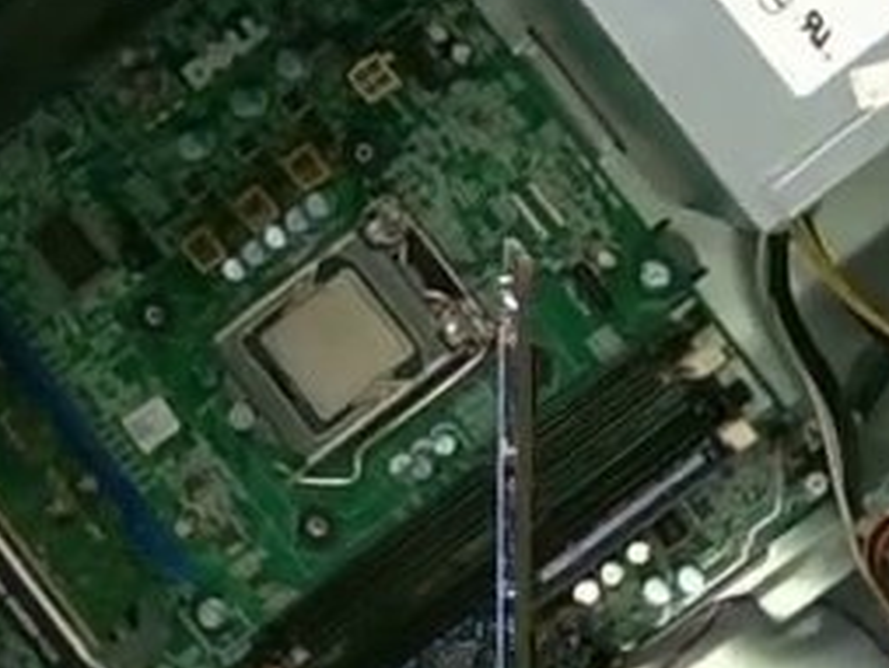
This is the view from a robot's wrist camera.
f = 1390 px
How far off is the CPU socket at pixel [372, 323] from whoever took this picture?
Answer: About 38.1 cm from the camera.
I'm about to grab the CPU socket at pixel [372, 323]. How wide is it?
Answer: 6.6 cm or so.
